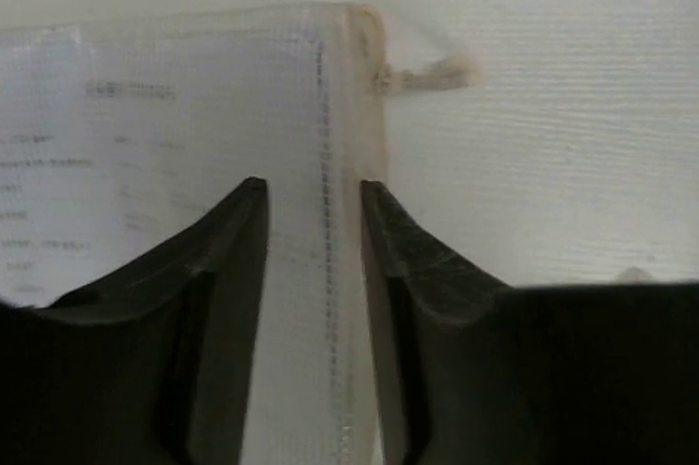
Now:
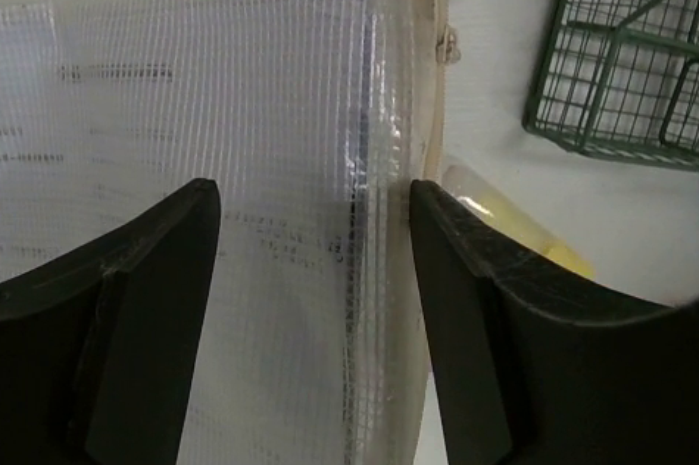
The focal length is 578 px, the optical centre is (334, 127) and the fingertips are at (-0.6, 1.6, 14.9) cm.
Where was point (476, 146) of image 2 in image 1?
[678, 261]
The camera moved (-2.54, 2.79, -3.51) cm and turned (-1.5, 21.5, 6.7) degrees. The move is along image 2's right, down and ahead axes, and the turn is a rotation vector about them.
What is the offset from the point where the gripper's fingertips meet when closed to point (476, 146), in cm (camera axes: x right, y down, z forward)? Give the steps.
Same point in image 1: (678, 261)
Lens distortion: small
With the camera's turn undone = (678, 261) rotated by (1.5, -21.5, -6.7) degrees = (438, 205)
Shift in y = 205 - 146 = 59 px
Pixels from centre = 205 - 127 = 78 px
Depth = (focal length × move down - pixels from centre × move ahead) / shift = (578 × 2.79 - 78 × (-3.51)) / 59 = (1612.62 - (-273.78)) / 59 = 1886.4 / 59 = 32.0 cm
Right of the camera = (x - centre x) × depth / focal length = (476 - 334) × 32.0 / 578 = 7.9 cm
Down from the camera = (y - centre y) × depth / focal length = (146 - 127) × 32.0 / 578 = 1.1 cm
Offset = (right, down, depth) - fingertips = (7.9, 1.1, 32.0) - (-0.6, 1.6, 14.9) = (8.5, -0.5, 17.1) cm
Would closing now pinch that exact spot? no
